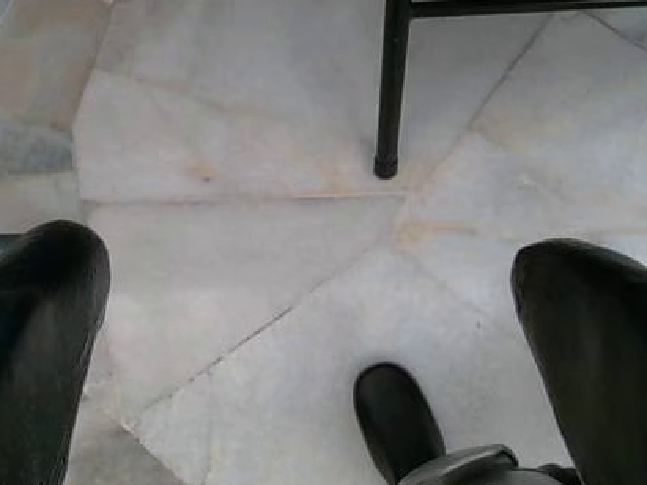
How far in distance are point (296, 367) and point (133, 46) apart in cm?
39.2

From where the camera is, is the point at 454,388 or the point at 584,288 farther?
the point at 454,388

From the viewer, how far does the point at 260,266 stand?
656 mm

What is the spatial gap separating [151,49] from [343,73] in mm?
213

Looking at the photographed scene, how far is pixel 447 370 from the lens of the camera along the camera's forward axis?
0.64 metres

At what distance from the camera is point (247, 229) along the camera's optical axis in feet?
2.17

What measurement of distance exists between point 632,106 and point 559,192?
115 millimetres

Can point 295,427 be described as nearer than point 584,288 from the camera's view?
No

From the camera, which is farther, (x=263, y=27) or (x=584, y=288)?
(x=263, y=27)

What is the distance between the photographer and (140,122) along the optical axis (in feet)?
2.22

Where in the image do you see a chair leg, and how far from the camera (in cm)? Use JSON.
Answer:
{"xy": [391, 24], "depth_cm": 50.8}

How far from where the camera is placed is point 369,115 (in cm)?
66.6

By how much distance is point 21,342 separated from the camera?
6.5cm

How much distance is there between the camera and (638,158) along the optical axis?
66.1 centimetres

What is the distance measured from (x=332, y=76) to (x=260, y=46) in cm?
8.6

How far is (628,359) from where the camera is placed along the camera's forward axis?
0.08 meters

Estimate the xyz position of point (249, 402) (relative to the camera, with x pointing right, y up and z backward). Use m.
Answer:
(-0.075, -0.162, -0.642)

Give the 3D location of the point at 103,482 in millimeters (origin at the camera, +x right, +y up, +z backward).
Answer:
(-226, -247, -637)
